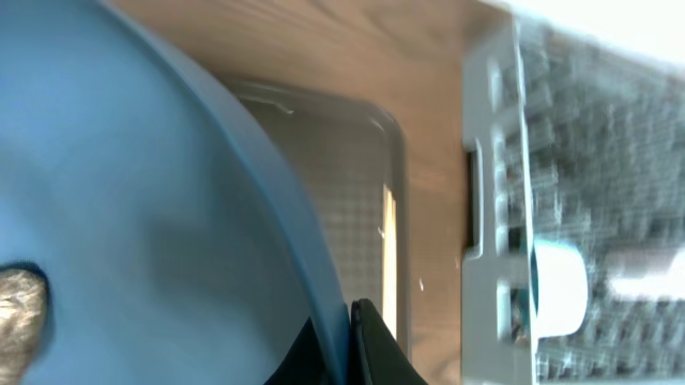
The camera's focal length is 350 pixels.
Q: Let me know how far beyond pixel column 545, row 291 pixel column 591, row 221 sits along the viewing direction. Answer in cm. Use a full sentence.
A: The depth of pixel column 591, row 221 exceeds that of pixel column 545, row 291 by 18.7 centimeters.
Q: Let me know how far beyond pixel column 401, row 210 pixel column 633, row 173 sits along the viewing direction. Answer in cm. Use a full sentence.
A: The depth of pixel column 633, row 173 exceeds that of pixel column 401, row 210 by 16.3 centimeters.
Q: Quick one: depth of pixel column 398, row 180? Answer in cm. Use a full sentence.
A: From the lens, pixel column 398, row 180 is about 43.7 centimeters away.
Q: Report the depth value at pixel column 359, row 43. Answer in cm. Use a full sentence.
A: Measured from the camera, pixel column 359, row 43 is 46.4 centimeters away.
